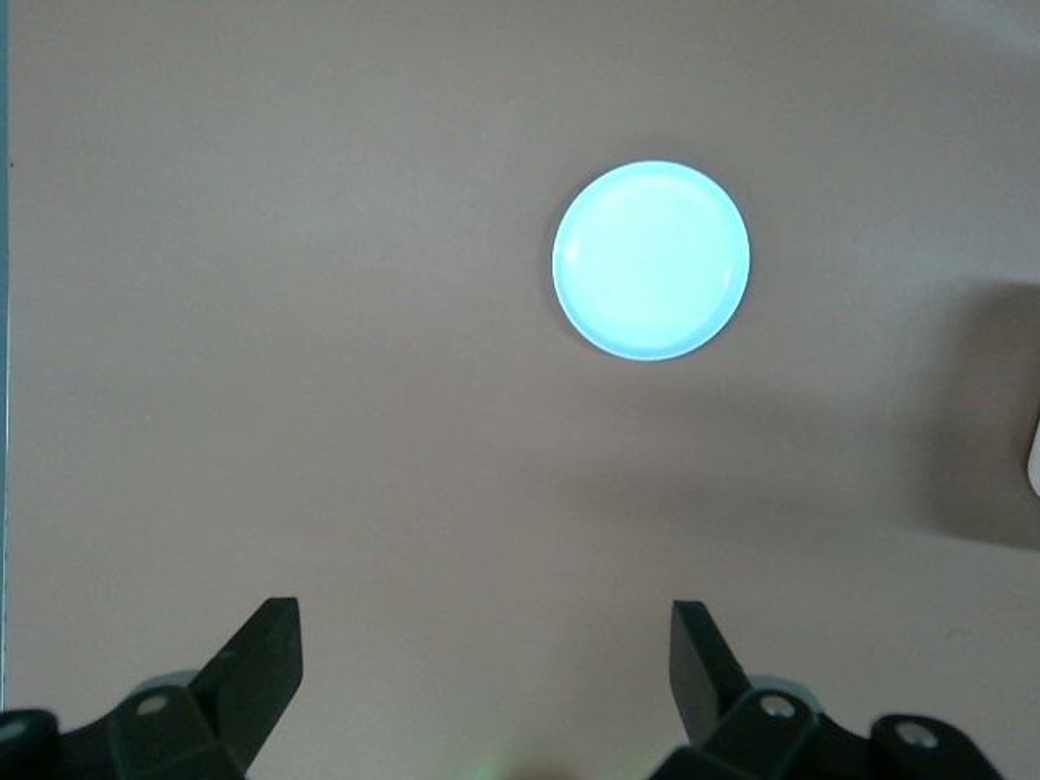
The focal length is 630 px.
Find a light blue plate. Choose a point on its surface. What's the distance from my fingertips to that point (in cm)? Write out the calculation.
Where the fingertips would meet: at (485, 635), depth ~ 16.4 cm
Light blue plate: at (652, 251), depth ~ 60.9 cm
Forward = object depth - fingertip depth = 60.9 - 16.4 = 44.5 cm
Right of the fingertips ~ 13.3 cm
Down from the fingertips ~ -20.3 cm
Straight-line distance = sqrt(forward**2 + right**2 + down**2) = sqrt(44.5**2 + 13.3**2 + (-20.3)**2) = 50.7 cm
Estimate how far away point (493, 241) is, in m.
0.625
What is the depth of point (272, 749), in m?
0.739
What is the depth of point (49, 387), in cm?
68.5
